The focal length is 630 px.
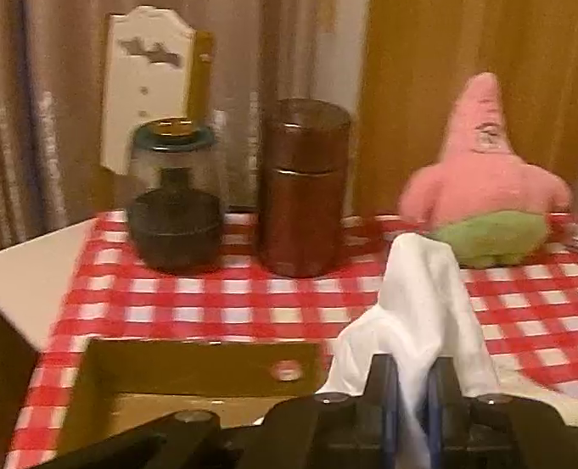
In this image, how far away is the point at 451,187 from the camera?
74.8 centimetres

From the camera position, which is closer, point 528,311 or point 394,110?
point 528,311

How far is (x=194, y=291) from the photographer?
72.7 cm

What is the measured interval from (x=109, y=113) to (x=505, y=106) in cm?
96.2

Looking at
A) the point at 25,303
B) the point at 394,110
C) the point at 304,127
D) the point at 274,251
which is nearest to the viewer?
the point at 304,127

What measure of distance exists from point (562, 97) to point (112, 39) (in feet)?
3.309

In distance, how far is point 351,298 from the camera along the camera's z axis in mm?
725

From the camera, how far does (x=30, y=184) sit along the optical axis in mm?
1753

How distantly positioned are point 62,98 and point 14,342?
2.315ft

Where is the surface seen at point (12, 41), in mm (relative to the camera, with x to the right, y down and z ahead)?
(-769, -501, 1546)

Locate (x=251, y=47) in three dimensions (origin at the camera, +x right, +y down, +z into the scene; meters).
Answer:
(-0.107, -0.475, 1.583)

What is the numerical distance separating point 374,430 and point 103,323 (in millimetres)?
600

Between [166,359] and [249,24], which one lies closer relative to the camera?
[166,359]

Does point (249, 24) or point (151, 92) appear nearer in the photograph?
point (151, 92)

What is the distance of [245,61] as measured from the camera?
5.257ft

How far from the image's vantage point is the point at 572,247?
0.808m

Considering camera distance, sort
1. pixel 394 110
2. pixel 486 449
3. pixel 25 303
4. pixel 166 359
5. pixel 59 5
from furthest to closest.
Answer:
pixel 59 5
pixel 25 303
pixel 394 110
pixel 166 359
pixel 486 449

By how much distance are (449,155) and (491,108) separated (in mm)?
87

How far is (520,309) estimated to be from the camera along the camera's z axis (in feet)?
2.295

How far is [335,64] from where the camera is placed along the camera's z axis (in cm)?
111.4

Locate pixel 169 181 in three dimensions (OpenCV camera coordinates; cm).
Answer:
(-14.0, -6.0, 72.8)

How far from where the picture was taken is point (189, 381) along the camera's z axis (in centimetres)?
56.3

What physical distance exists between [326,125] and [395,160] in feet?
0.653
